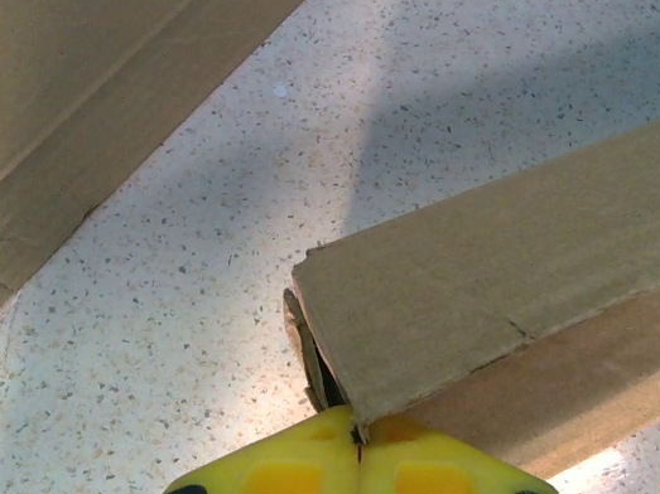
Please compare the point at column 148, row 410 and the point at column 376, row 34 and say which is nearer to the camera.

the point at column 148, row 410

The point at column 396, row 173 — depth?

28.0 cm

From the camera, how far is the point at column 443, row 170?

28.2 cm

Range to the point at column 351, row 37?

30.0 cm

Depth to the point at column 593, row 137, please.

29.2 cm

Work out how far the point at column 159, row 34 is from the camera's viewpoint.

29.2 cm

